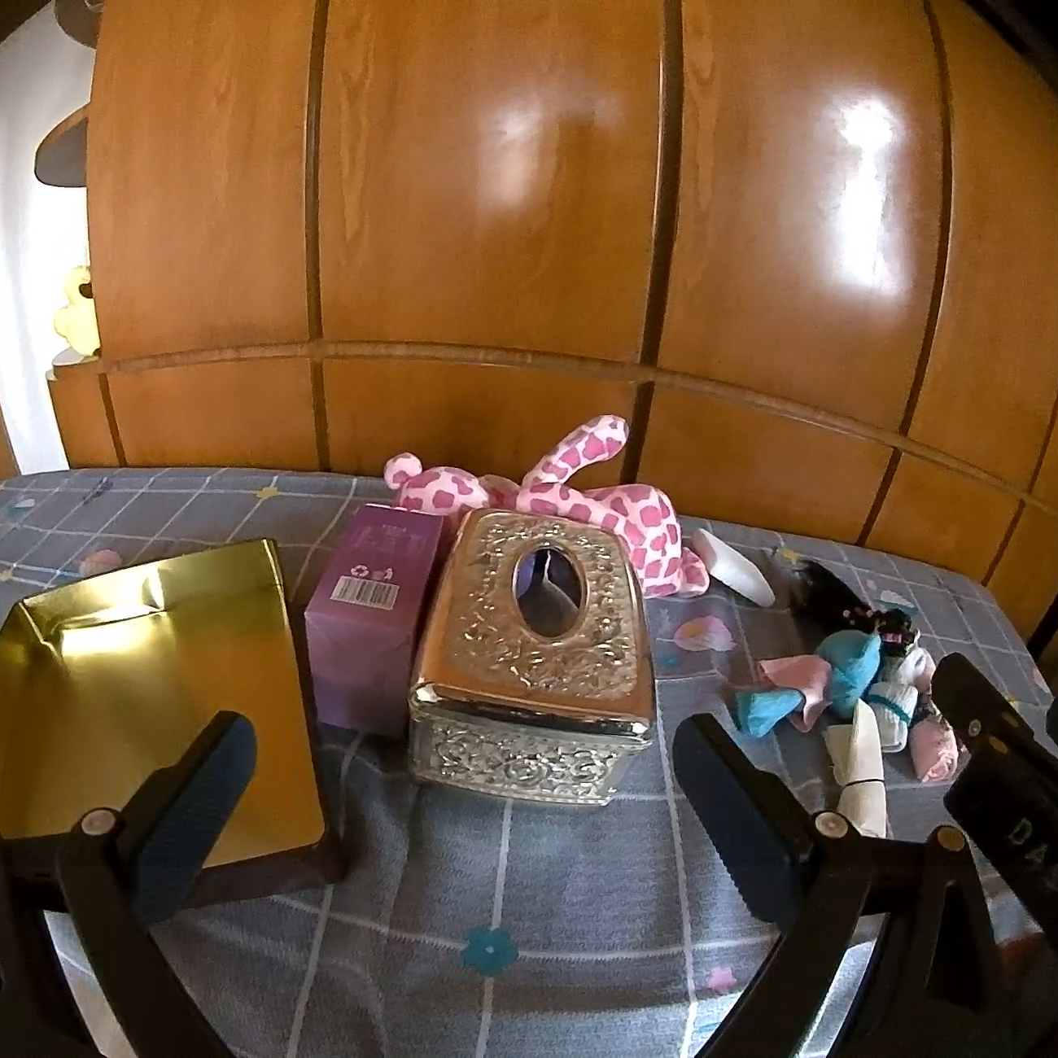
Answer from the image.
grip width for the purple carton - 6 centimetres
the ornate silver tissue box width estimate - 12 centimetres
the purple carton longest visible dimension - 15 centimetres
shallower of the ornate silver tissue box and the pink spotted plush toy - The ornate silver tissue box
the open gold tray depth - 32 centimetres
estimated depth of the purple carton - 26 centimetres
